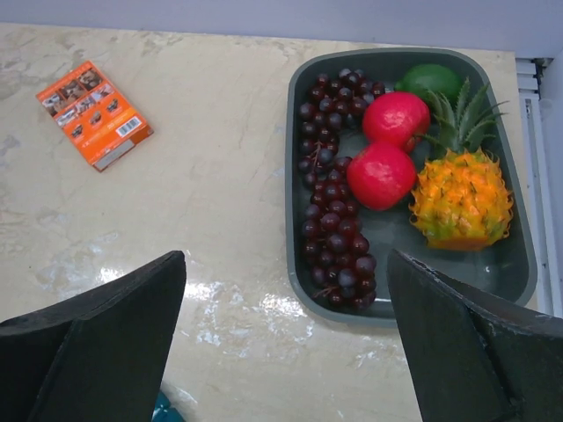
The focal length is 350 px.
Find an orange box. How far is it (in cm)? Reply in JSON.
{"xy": [97, 118], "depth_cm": 50.4}
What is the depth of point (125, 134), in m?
0.490
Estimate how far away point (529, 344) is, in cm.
6.1
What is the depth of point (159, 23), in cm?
58.1
